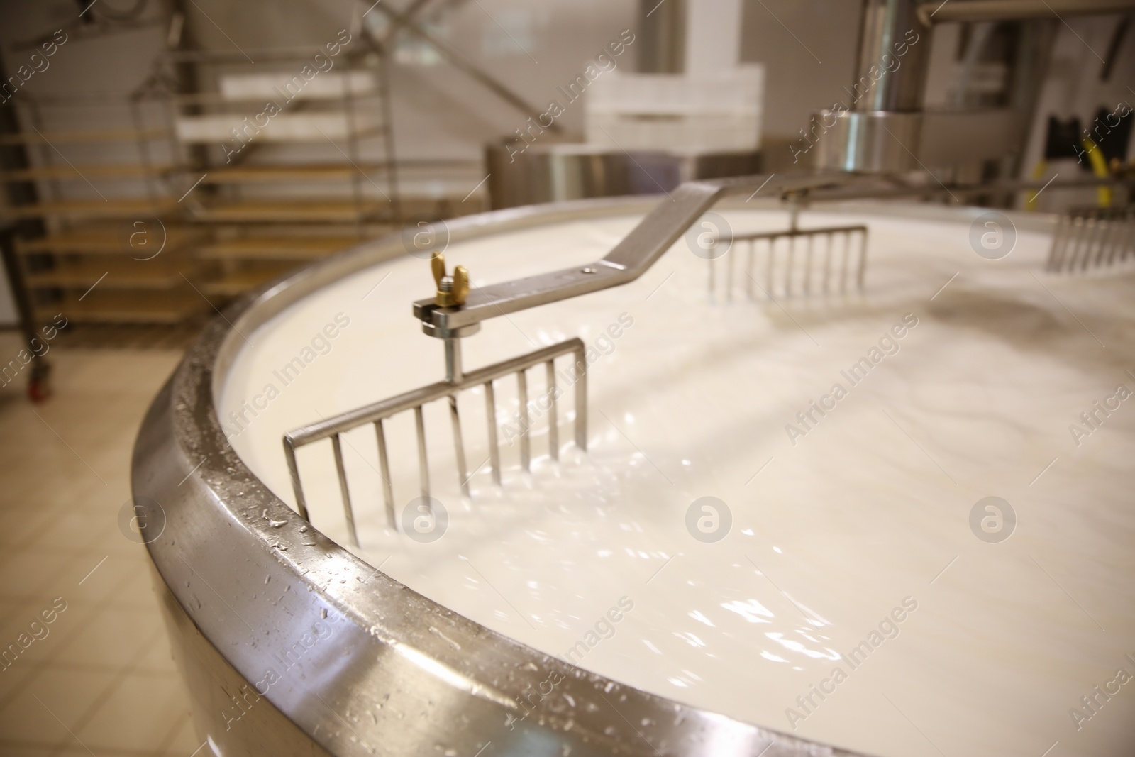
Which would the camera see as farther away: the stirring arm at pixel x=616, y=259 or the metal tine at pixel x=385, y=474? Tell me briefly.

The stirring arm sits farther back.

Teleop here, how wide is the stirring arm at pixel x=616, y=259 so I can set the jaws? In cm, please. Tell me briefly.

4.6 cm

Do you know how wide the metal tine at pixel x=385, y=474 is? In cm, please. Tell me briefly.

Somewhere near 1.1 cm.

